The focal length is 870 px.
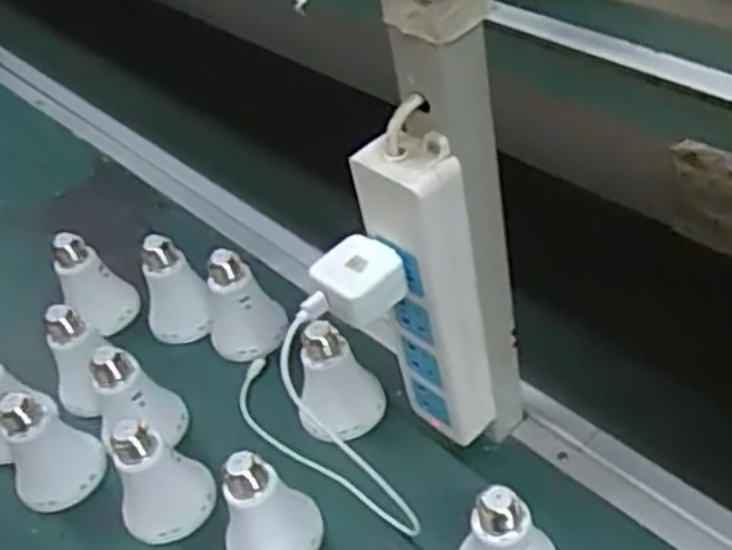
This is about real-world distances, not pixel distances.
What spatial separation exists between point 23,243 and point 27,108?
0.865ft

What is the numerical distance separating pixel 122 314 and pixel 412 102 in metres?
0.443

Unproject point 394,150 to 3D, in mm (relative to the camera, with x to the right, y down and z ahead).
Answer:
(15, -66, 455)

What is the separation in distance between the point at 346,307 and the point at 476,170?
0.338 feet

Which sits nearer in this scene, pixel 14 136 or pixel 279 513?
pixel 279 513

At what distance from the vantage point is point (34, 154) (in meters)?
1.097

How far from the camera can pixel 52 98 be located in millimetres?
1155

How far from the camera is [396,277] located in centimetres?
47.6

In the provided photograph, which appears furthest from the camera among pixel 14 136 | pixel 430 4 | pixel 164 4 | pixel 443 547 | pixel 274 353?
pixel 164 4

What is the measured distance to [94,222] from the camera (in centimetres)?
97.2

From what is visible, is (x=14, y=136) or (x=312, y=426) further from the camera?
(x=14, y=136)

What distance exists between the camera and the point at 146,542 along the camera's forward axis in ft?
2.044

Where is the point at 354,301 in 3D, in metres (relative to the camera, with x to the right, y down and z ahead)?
(-0.006, 0.014, 0.465)

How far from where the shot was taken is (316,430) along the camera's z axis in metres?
0.659

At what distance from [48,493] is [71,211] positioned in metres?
0.416

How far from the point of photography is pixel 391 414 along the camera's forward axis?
657 millimetres

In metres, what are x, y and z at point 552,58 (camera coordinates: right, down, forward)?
(0.224, -0.260, 1.024)

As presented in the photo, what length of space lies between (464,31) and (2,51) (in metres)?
1.083

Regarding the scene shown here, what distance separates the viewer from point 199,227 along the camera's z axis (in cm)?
90.9

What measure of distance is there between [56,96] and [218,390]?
60.3 centimetres

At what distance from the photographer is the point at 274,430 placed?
2.182ft

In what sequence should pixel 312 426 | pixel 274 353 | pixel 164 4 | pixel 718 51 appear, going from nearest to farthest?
pixel 312 426
pixel 274 353
pixel 718 51
pixel 164 4

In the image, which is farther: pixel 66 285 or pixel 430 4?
pixel 66 285
